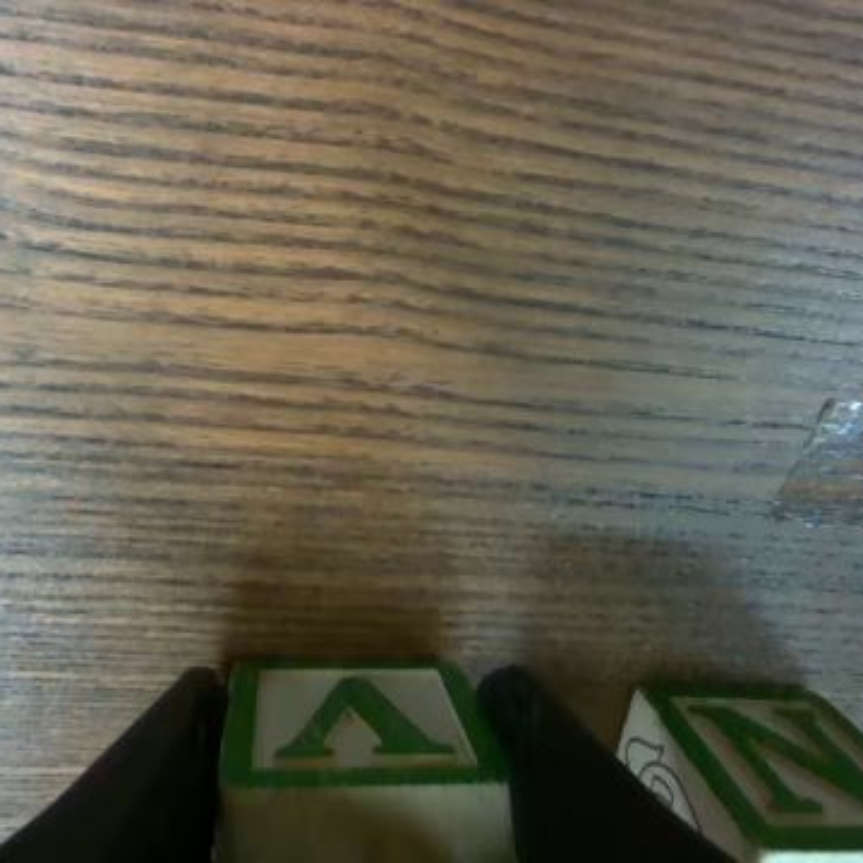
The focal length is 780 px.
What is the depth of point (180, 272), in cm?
8.6
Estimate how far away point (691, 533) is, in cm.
10.4
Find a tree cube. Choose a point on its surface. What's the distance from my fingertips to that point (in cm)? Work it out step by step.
Where the fingertips would meet: at (358, 709), depth ≈ 9.5 cm
Tree cube: at (358, 763), depth ≈ 8.1 cm
Ahead = object depth - fingertip depth = 8.1 - 9.5 = -1.4 cm
Right of the fingertips ≈ 0.0 cm
Down from the fingertips ≈ 0.1 cm
Straight-line distance = sqrt(ahead^2 + right^2 + down^2) = sqrt((-1.4)^2 + 0.0^2 + 0.1^2) = 1.4 cm
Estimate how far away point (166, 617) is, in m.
0.10
